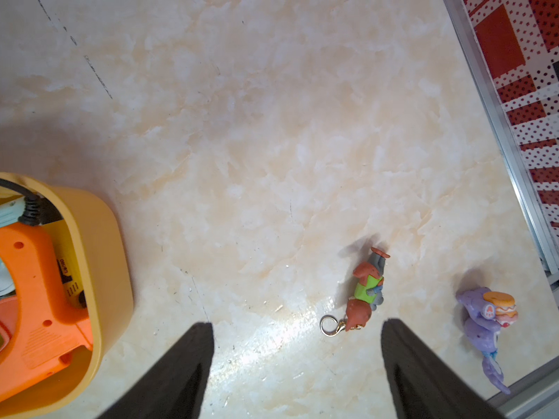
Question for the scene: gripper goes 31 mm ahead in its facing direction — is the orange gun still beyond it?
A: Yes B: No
A
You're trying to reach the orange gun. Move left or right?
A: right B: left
B
